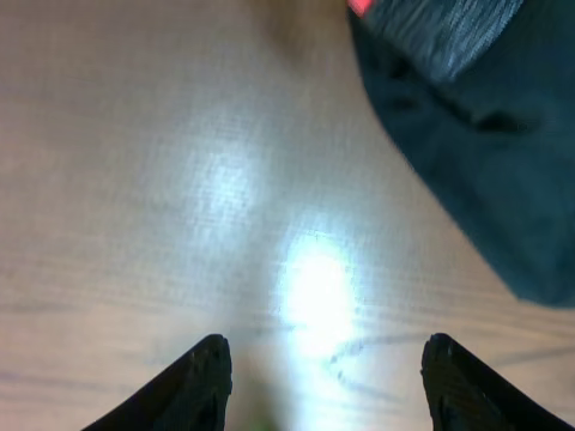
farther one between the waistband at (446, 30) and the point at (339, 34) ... the point at (339, 34)
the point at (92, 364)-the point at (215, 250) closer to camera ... the point at (215, 250)
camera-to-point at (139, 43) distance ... 18cm
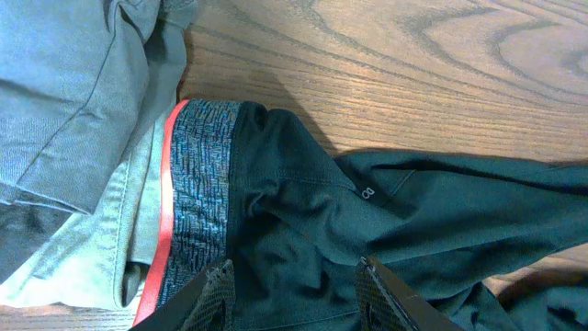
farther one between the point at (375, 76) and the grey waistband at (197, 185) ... the point at (375, 76)
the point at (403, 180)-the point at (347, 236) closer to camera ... the point at (347, 236)
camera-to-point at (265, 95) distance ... 25cm
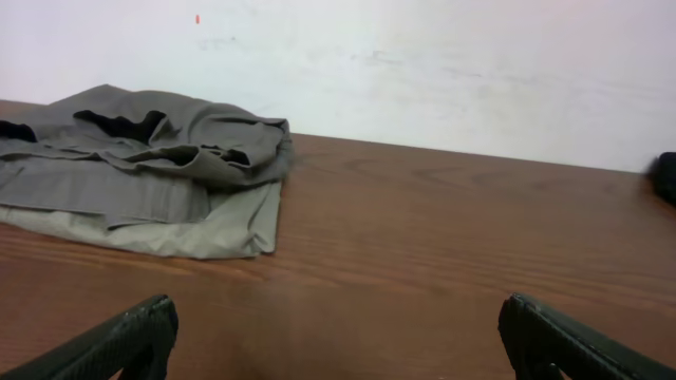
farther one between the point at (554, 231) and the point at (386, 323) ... the point at (554, 231)
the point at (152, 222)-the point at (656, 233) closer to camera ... the point at (152, 222)
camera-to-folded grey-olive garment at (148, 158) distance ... 32cm
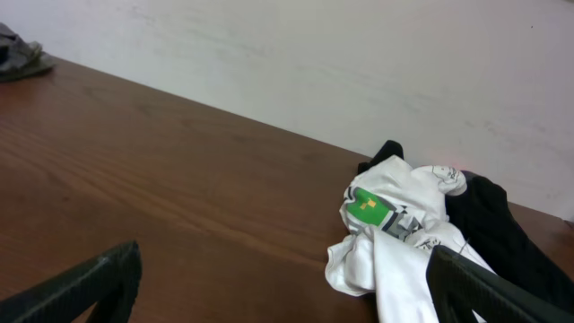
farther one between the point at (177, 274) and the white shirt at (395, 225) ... the white shirt at (395, 225)
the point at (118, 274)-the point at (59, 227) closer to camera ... the point at (118, 274)
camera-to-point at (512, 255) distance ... 40cm
